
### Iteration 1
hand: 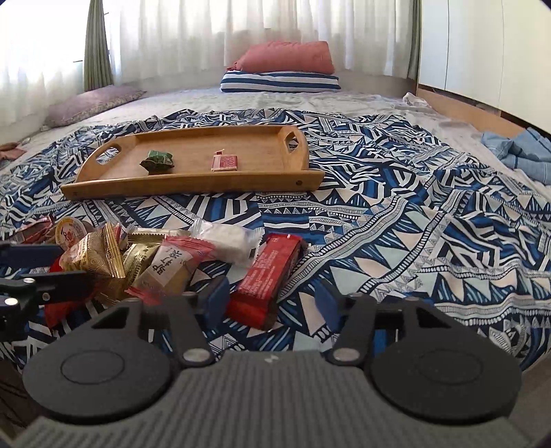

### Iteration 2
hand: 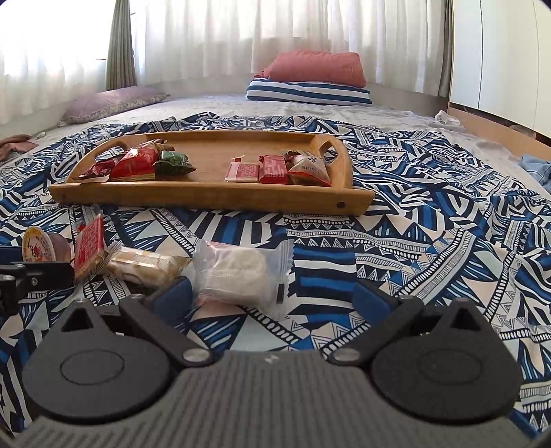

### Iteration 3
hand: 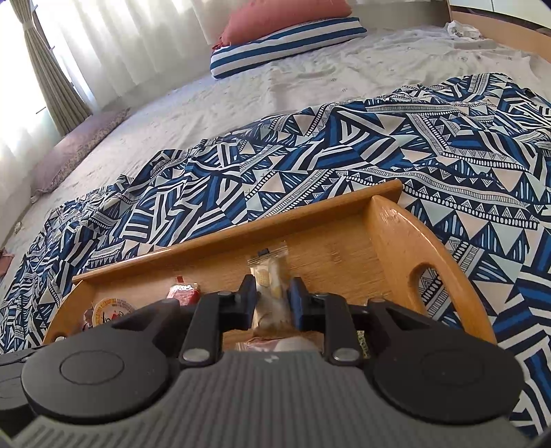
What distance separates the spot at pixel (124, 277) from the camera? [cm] approx. 23.3 centimetres
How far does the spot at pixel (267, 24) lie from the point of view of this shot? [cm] approx. 79.3 centimetres
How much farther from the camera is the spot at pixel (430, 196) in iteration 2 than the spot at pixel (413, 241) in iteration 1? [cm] 5.9 centimetres
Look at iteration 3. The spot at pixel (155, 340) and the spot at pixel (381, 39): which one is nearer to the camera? the spot at pixel (155, 340)
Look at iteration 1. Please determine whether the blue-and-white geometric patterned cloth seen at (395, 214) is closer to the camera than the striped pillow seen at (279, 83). yes
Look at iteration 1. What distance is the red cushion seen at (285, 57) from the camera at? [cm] approx. 119.5 centimetres
